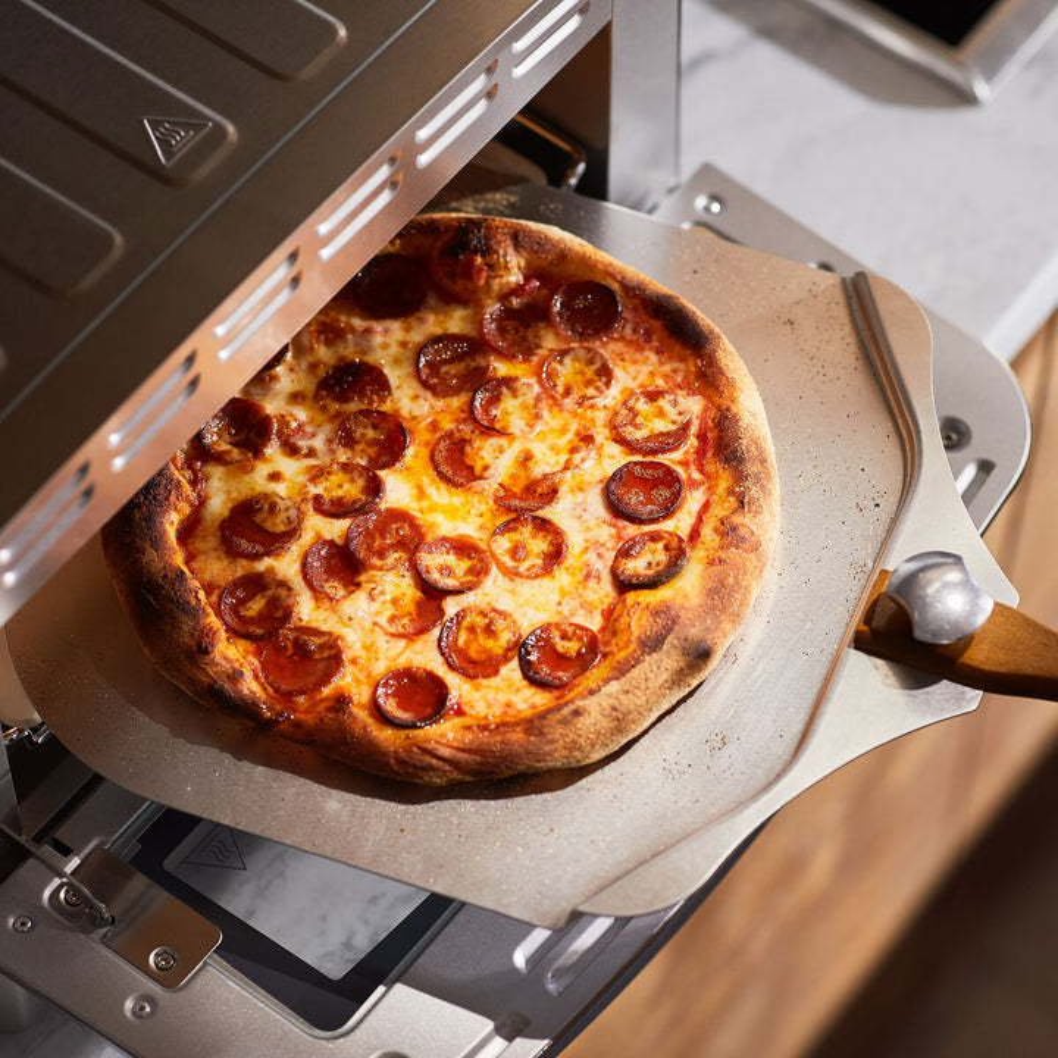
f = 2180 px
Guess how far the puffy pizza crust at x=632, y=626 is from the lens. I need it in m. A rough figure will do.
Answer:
The camera is 0.93 m from the puffy pizza crust at x=632, y=626.
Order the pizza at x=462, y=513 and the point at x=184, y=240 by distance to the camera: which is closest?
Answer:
The closer one is the point at x=184, y=240.
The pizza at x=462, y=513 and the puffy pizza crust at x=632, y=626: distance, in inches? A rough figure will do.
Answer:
The distance is about 4 in.
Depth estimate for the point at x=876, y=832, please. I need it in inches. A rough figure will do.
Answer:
Maybe 48 in.
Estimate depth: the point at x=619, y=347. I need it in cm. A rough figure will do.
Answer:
Depth: 101 cm.
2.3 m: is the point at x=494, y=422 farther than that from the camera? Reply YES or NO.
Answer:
NO
